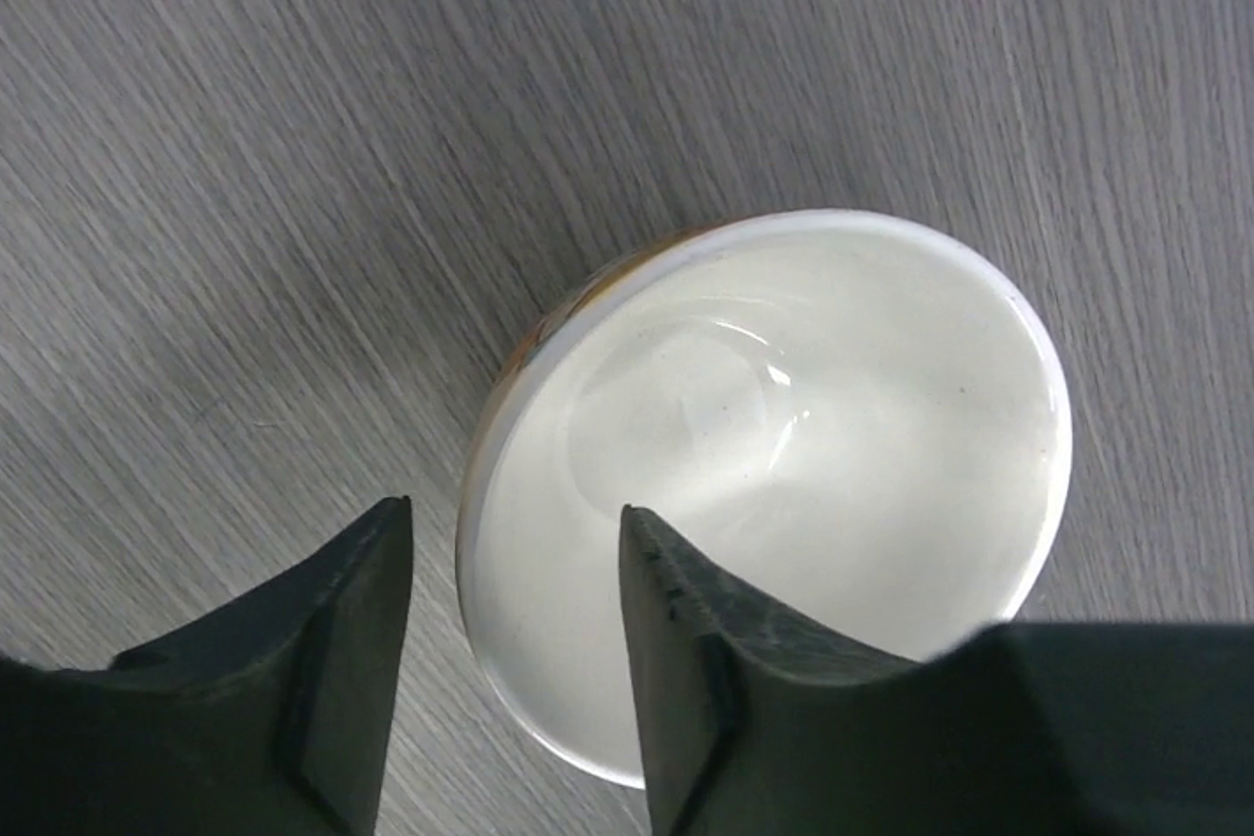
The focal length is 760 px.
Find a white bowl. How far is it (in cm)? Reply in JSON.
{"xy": [792, 380], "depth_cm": 17.5}
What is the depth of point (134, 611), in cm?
18.6
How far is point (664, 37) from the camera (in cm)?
16.0
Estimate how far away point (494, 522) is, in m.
0.137
